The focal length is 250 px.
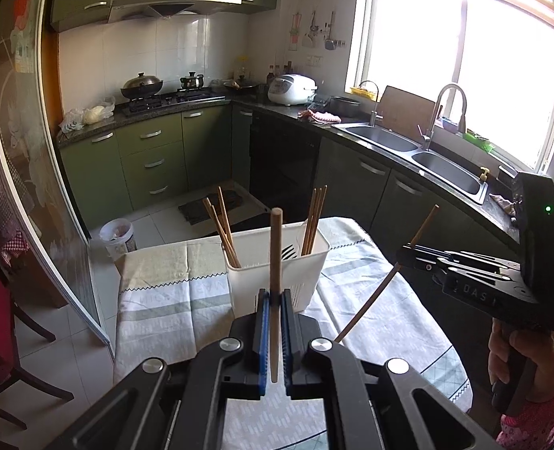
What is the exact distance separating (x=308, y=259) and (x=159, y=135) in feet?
5.082

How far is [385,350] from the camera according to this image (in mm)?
367

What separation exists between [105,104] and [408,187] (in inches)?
76.97

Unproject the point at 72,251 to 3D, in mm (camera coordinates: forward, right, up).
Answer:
(951, -1075, -123)

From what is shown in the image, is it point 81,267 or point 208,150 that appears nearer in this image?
point 81,267

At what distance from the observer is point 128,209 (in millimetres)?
1591

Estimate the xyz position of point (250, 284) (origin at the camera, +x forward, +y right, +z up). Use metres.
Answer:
(0.320, -0.035, -0.079)

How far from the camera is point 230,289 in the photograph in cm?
33.1

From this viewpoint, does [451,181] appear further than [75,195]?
No

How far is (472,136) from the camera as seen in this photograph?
968 mm

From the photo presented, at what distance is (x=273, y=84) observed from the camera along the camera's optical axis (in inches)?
58.32

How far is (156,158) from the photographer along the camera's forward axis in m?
1.537

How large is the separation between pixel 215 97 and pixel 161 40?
789 millimetres

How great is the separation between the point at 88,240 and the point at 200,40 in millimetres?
1886

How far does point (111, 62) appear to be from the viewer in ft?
4.173

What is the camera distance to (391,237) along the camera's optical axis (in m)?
1.031

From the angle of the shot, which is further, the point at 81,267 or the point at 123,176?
the point at 123,176

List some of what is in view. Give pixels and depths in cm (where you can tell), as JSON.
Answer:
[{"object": "double sink", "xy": [415, 151], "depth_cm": 104.3}, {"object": "white utensil holder", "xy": [249, 289], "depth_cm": 32.7}, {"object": "small bin", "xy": [117, 237]}, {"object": "clothed table", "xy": [172, 295], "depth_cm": 42.7}]
